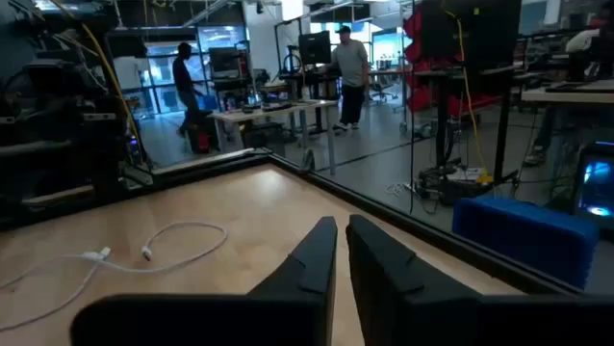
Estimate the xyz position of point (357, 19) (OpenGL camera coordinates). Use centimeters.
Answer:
(81.5, 247.1, -496.6)

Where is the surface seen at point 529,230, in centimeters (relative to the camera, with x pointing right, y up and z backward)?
(88.0, -22.8, -120.2)

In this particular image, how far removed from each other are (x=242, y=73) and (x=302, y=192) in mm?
3871

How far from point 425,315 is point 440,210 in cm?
251.8

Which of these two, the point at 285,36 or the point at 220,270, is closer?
the point at 220,270

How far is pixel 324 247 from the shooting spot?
0.08 metres

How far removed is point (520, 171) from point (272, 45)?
3962 mm

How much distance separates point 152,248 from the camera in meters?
0.47

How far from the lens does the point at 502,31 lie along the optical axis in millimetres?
1849

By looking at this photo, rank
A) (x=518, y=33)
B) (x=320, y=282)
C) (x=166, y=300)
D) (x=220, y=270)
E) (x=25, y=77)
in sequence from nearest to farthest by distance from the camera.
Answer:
(x=166, y=300), (x=320, y=282), (x=220, y=270), (x=25, y=77), (x=518, y=33)

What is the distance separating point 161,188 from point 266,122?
9.537 ft

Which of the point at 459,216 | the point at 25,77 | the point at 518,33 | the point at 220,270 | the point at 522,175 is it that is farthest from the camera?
the point at 522,175

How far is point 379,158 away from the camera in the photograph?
360.8 centimetres

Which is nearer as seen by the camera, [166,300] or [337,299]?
[166,300]

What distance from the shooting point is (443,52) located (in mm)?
2232

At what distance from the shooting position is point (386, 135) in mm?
4515

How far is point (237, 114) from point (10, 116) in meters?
2.49

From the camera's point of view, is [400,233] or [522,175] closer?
[400,233]

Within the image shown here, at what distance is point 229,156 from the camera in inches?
32.99

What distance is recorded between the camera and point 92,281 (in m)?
0.40

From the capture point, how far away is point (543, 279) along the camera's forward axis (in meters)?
0.31

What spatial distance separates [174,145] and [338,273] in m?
4.13

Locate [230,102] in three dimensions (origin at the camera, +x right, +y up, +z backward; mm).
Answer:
(-1018, 935, -4125)
